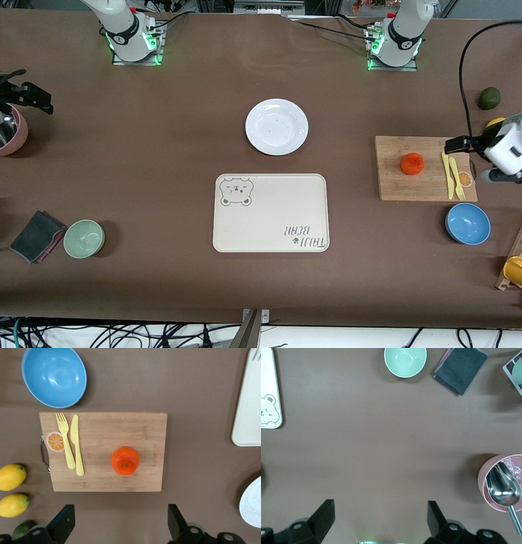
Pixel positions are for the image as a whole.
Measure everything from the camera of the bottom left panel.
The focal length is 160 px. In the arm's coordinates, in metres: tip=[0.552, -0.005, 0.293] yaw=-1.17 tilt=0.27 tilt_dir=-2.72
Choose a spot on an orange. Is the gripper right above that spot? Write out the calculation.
Orange: at (125, 460)
Spot straight below the gripper: (127, 434)
Offset right in the image ≈ -0.005 m
Offset up in the image ≈ -0.051 m
Image right, in the arm's axes = (cos(yaw), sin(yaw)) = (cos(-1.17), sin(-1.17)) = (0.390, -0.921)
Image up, in the arm's axes = (-sin(yaw), cos(yaw)) = (0.921, 0.390)
Move = offset right × image right + offset up × image up = -0.005 × (0.390, -0.921) + (-0.051) × (0.921, 0.390) = (-0.049, -0.015) m
New position = tip + move = (0.552, -0.005) + (-0.049, -0.015) = (0.503, -0.020) m
Length of the move = √((-0.049)² + (-0.015)²) = 0.051 m
Lined up (within 0.02 m)? 0.051 ≥ 0.02, so no
